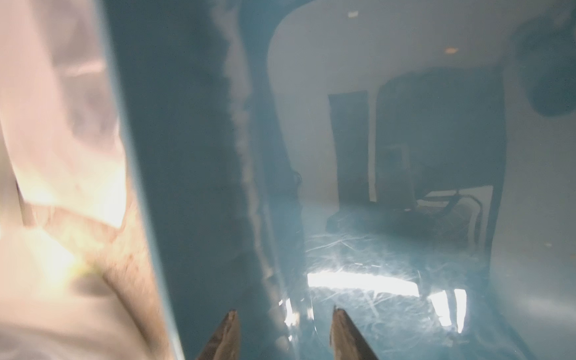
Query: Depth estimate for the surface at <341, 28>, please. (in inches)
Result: The camera is 4.9 in from the surface at <341, 28>.
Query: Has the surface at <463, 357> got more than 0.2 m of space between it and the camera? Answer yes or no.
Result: no
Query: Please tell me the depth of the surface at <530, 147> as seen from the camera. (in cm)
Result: 10.0 cm, roughly.
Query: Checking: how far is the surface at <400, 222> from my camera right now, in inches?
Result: Approximately 4.9 in.
